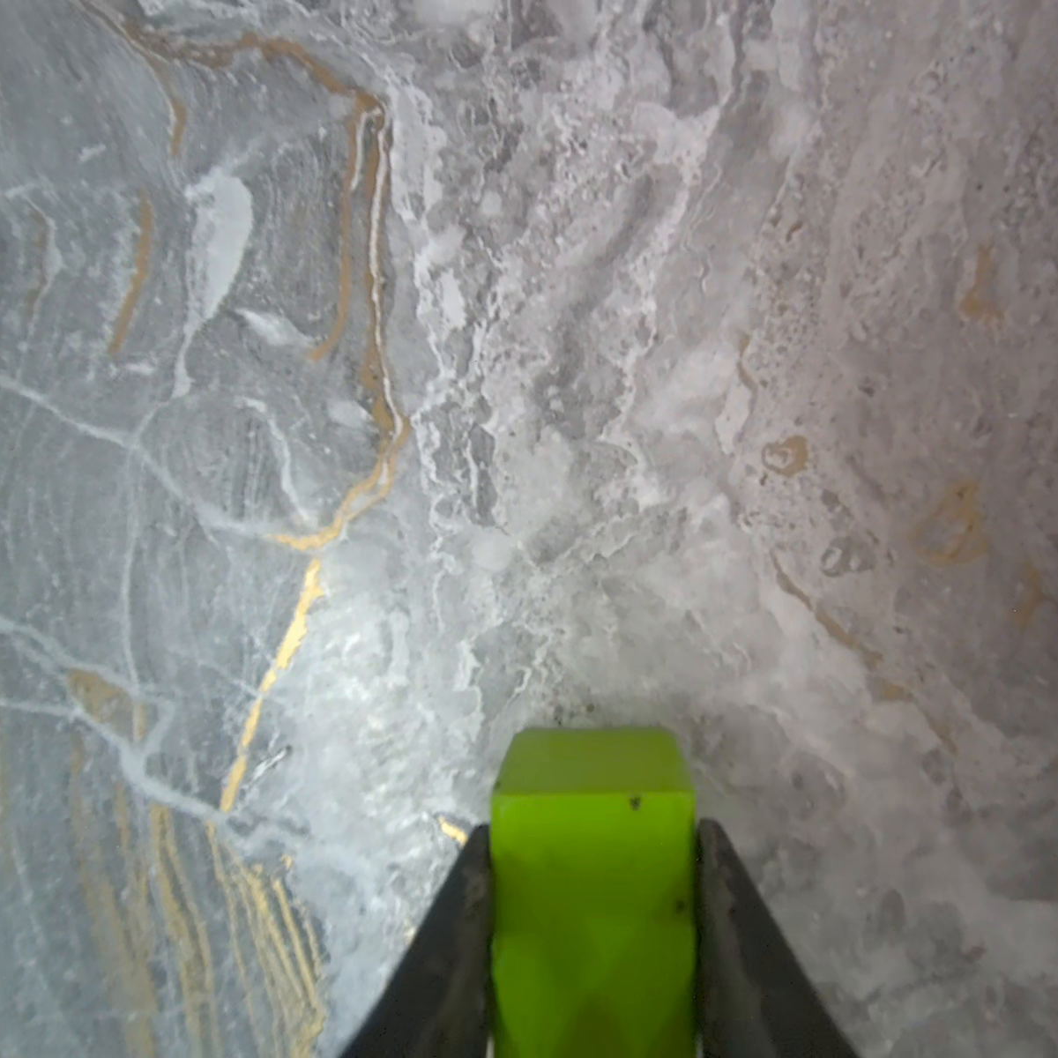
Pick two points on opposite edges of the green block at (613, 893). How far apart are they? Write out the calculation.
Real size ≈ 2.8 cm
Edges: (494, 893), (693, 893)
Size in pixels = 693 − 494 = 199 px
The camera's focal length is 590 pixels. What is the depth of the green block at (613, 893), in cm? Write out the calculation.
Distance = focal length × real size / size in pixels = 590 × 2.8 / 199 = 8.3 cm
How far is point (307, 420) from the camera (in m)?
0.114
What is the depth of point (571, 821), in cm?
8.3
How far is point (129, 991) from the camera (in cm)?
11.2
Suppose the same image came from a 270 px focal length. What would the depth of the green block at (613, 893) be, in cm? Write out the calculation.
Distance = focal length × real size / size in pixels = 270 × 2.8 / 199 = 3.8 cm
